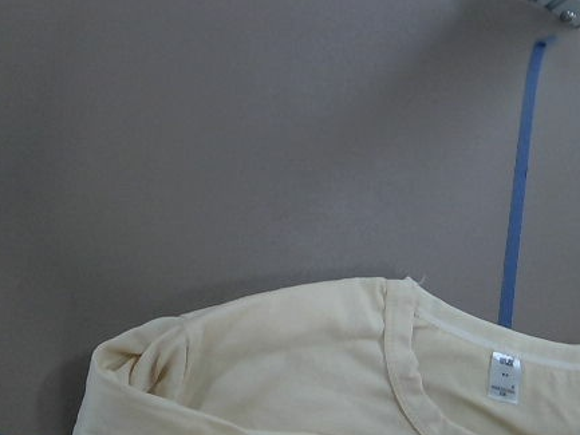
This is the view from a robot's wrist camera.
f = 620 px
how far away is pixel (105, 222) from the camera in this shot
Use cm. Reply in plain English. From where the picture was taken, pixel (105, 222) is about 29.3 centimeters away.
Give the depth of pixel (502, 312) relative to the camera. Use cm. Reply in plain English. The distance between the lens and pixel (502, 312) is 38.2 centimeters.
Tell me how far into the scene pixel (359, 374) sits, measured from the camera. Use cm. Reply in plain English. Pixel (359, 374) sits 32.8 centimeters from the camera.
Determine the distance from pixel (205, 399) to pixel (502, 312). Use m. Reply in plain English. distance from pixel (205, 399) to pixel (502, 312) is roughly 0.192 meters
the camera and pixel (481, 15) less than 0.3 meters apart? no
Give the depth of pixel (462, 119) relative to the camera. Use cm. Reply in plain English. The distance from the camera to pixel (462, 119) is 41.1 centimeters.
